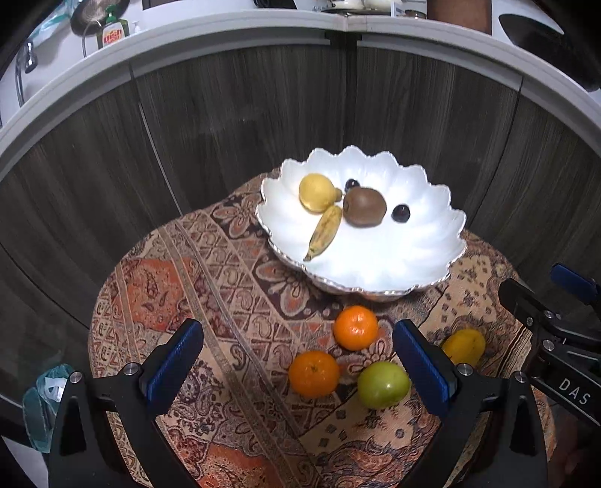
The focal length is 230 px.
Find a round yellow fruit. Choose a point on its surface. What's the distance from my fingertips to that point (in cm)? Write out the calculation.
Where the fingertips would meet: pixel (297, 315), depth ≈ 13.1 cm
Round yellow fruit: pixel (318, 193), depth ≈ 32.4 cm
Ahead = object depth − fingertip depth = 32.4 − 13.1 = 19.3 cm
Right of the fingertips ≈ 3.0 cm
Down from the fingertips ≈ -12.2 cm
Straight-line distance = √(ahead² + right² + down²) = √(19.3² + 3.0² + (-12.2)²) = 23.0 cm
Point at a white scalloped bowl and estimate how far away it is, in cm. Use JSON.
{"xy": [385, 261], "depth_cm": 29.2}
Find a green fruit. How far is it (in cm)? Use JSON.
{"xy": [382, 385], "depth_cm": 16.5}
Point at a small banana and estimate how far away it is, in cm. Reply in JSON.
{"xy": [328, 224], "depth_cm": 29.6}
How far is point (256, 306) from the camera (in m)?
0.265
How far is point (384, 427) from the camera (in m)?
0.168
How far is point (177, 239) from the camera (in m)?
0.341
